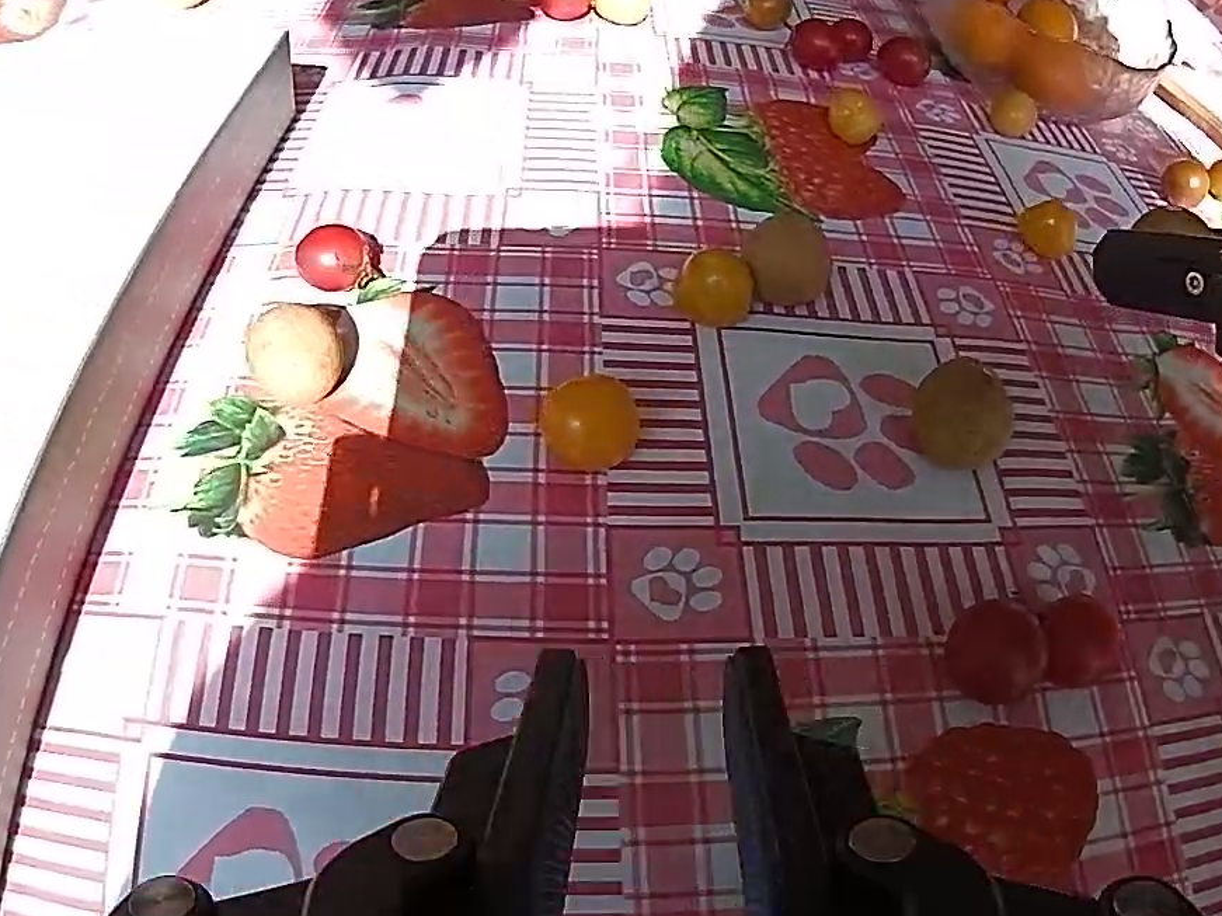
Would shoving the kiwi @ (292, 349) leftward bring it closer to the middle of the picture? no
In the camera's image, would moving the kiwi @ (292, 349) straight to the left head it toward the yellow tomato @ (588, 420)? no
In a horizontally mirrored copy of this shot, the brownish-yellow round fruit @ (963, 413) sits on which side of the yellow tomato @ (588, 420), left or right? left
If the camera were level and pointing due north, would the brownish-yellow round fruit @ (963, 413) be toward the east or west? east
